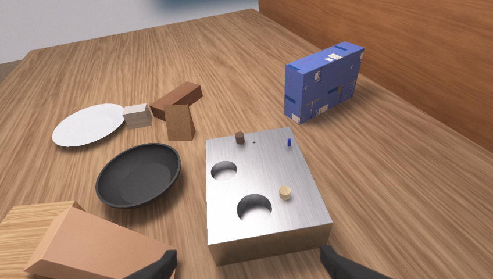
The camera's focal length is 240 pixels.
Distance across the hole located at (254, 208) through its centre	5 cm
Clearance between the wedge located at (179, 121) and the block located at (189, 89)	5 cm
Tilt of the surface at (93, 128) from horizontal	0 deg
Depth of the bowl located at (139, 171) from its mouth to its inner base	3 cm
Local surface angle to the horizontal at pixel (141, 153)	54 deg
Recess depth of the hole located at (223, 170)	2 cm
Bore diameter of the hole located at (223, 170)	4 cm
